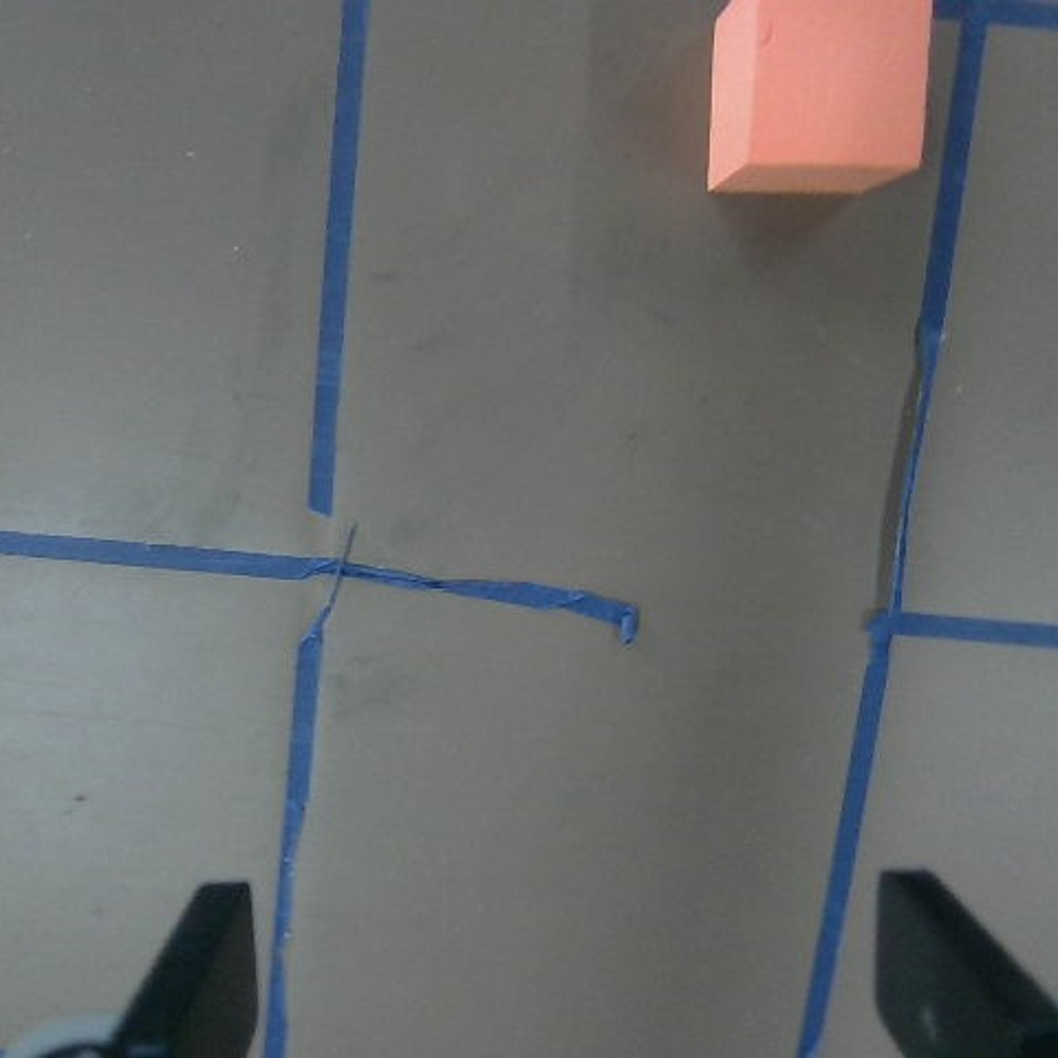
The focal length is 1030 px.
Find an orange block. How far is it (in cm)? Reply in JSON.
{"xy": [818, 78], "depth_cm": 34.0}
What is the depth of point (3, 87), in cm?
39.6
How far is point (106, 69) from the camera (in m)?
0.395
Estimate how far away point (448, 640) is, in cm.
43.3
